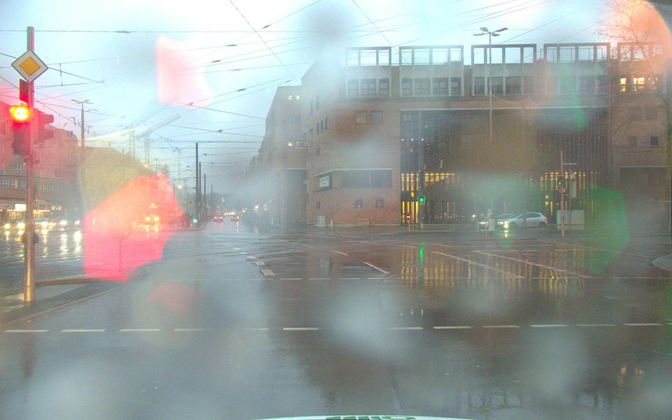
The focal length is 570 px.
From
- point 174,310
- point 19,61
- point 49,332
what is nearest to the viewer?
point 49,332

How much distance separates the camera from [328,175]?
229ft

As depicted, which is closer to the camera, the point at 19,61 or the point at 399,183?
the point at 19,61

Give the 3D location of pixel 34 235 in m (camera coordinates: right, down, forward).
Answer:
(-29.66, 2.67, 54.58)

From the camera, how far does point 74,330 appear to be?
24.1ft

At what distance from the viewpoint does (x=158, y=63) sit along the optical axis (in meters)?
10.5

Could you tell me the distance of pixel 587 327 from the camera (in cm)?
767

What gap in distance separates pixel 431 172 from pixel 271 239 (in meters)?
25.6

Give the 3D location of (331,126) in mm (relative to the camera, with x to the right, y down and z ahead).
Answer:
(-1247, -9137, 67963)

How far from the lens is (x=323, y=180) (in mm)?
72771

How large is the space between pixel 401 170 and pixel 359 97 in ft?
31.7

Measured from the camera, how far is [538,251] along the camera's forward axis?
4072 cm

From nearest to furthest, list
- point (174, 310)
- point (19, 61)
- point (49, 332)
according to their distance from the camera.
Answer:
point (49, 332) < point (174, 310) < point (19, 61)

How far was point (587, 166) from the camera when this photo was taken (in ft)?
210

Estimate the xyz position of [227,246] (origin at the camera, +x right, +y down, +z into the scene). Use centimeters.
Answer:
(-1154, 386, 5703)

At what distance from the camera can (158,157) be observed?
424 inches

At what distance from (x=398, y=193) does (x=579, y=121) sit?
24517 millimetres

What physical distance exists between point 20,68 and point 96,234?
9.88 feet

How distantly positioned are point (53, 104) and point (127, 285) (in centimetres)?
422

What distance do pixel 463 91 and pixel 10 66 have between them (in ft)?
199

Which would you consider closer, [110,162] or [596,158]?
[110,162]

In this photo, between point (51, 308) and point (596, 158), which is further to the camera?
point (596, 158)

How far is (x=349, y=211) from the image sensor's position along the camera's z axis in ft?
217
